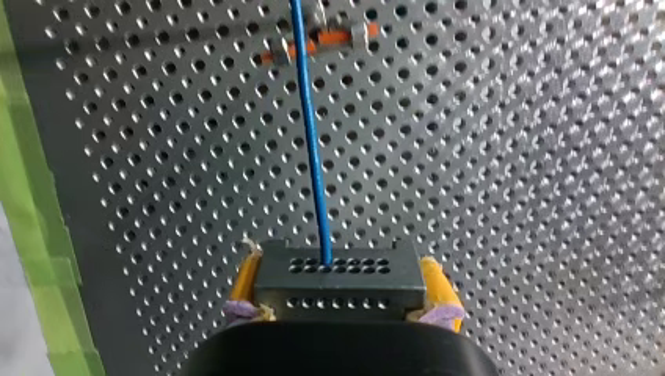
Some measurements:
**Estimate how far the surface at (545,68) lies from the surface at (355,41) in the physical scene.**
21.9 centimeters.

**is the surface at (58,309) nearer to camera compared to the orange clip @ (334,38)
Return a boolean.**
False

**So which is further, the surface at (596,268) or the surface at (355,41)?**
The surface at (596,268).

